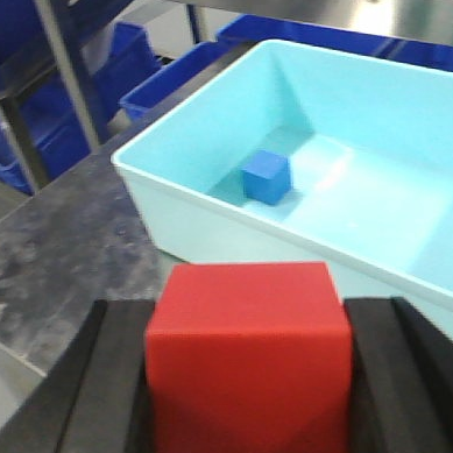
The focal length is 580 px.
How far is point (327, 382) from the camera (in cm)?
9.6
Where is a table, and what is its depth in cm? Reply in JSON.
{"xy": [49, 257], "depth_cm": 52.9}
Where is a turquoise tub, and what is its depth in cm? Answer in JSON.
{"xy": [211, 228], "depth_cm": 43.6}
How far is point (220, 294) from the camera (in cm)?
10.6
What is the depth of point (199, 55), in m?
1.39
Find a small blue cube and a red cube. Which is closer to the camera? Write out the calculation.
Small blue cube: at (264, 178), depth ≈ 52.3 cm
Red cube: at (250, 369), depth ≈ 9.4 cm
Depths: 9.4 < 52.3
Answer: red cube
